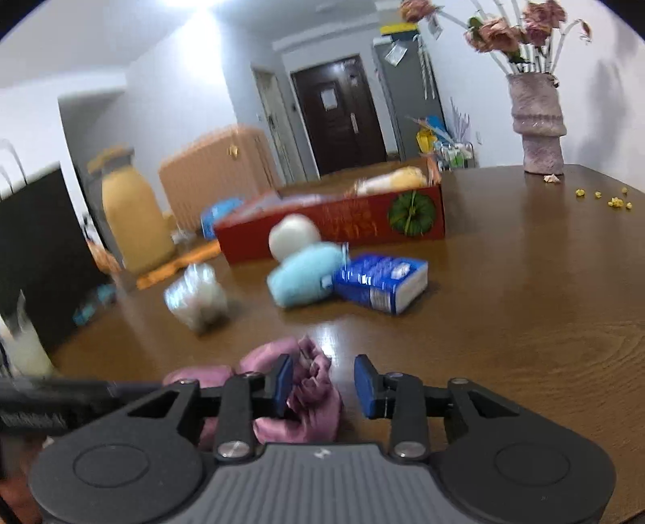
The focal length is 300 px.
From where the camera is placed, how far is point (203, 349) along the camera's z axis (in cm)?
27.6

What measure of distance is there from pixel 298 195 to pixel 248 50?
145.73 inches

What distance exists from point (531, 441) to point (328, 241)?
1.178 feet

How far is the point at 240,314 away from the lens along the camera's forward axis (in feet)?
1.04

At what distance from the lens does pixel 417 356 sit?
0.20 meters

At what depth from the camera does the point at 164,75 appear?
2.32 meters

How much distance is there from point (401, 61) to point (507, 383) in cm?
329.0

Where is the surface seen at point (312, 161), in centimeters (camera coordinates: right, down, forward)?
(-18.1, -212.9, 461.3)

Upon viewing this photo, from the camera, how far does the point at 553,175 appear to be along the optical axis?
0.44m

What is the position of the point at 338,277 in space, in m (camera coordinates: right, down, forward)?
(0.013, -0.013, 0.277)

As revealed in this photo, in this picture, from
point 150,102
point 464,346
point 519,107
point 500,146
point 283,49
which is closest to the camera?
point 464,346

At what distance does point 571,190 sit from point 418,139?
8.192ft

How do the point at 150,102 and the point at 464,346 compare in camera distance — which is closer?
the point at 464,346

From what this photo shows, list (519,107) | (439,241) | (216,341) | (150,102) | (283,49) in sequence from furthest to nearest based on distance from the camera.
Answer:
(283,49), (150,102), (519,107), (439,241), (216,341)

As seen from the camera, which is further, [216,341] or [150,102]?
[150,102]

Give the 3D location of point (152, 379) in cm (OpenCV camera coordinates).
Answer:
(-16.7, 8.6, 25.0)

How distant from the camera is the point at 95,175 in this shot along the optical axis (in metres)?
0.55

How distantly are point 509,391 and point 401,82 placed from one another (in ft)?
10.64

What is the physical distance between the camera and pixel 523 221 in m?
0.33

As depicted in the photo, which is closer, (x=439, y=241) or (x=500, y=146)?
(x=439, y=241)

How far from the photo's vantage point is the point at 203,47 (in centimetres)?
212.5

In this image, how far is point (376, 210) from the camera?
0.35 m

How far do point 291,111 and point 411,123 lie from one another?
2.24 m
